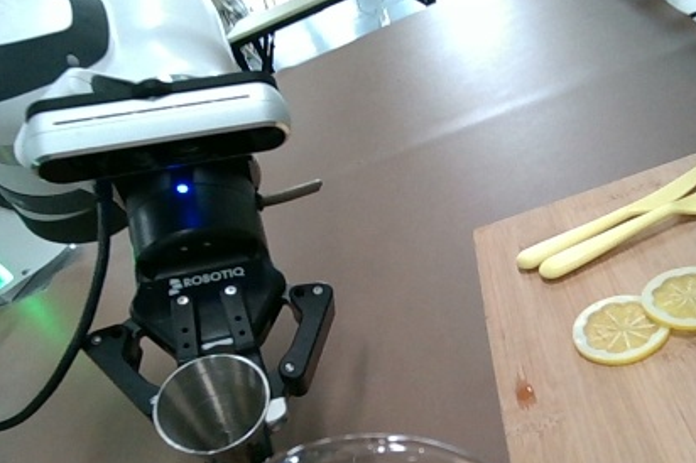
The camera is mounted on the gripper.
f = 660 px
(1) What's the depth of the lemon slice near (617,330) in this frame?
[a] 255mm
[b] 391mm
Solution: b
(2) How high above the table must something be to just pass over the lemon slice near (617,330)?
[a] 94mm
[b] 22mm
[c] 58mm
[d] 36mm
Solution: b
